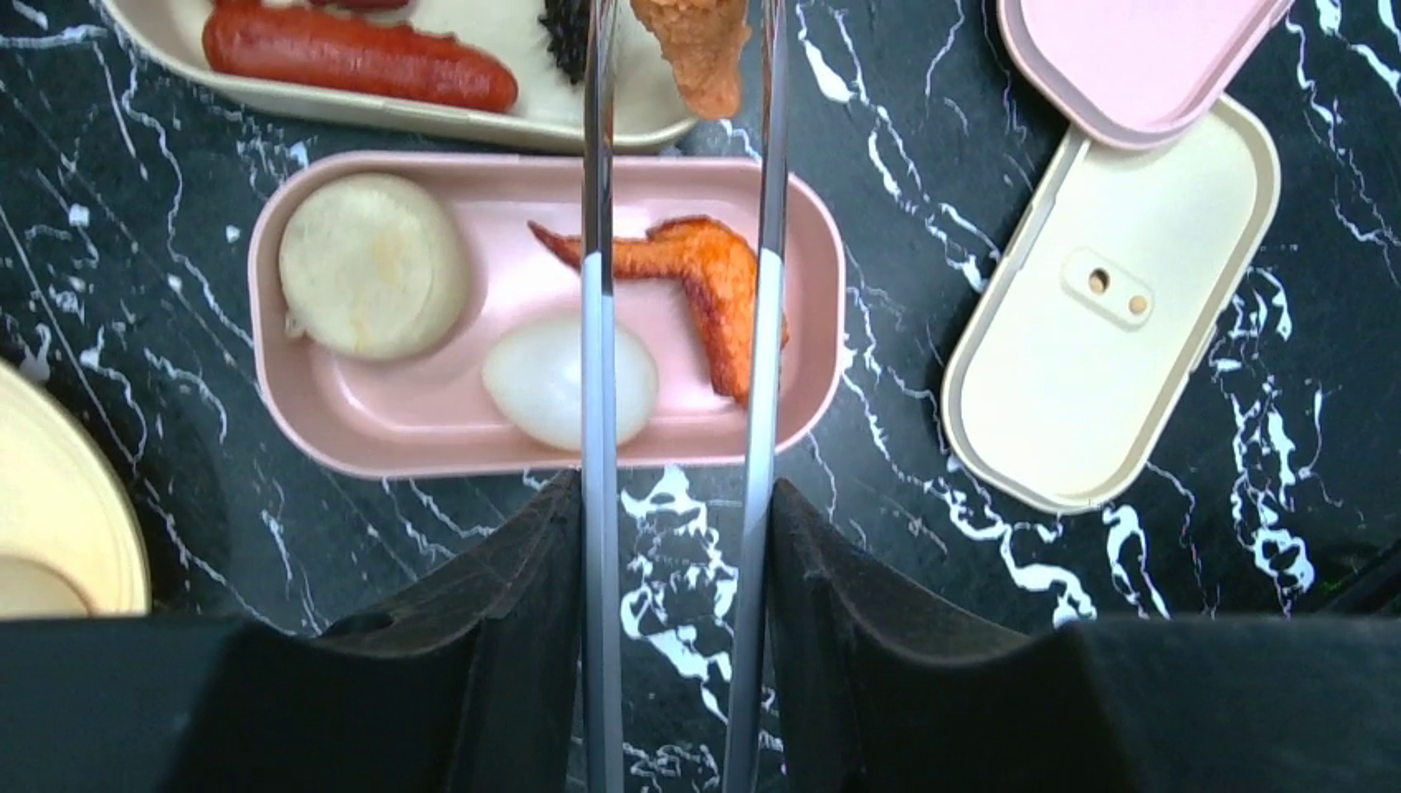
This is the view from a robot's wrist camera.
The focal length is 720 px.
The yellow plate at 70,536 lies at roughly 24.9 centimeters from the camera.
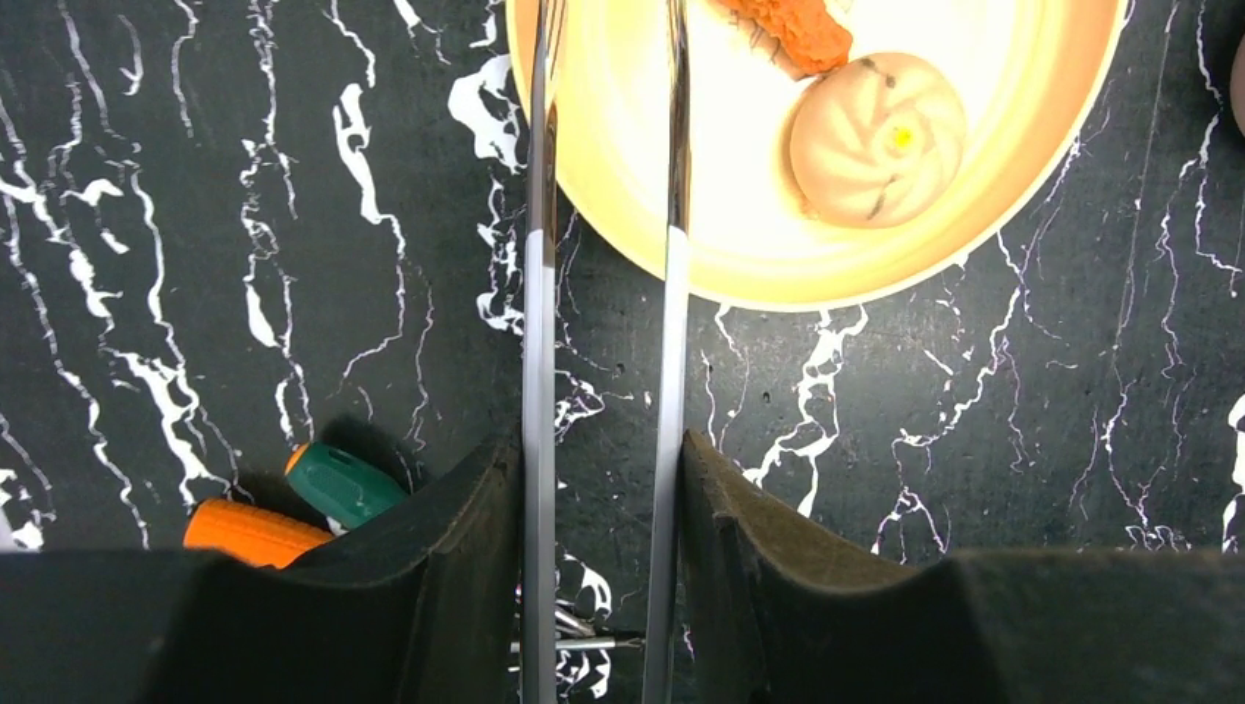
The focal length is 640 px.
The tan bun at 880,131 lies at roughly 20.4 centimeters from the camera.
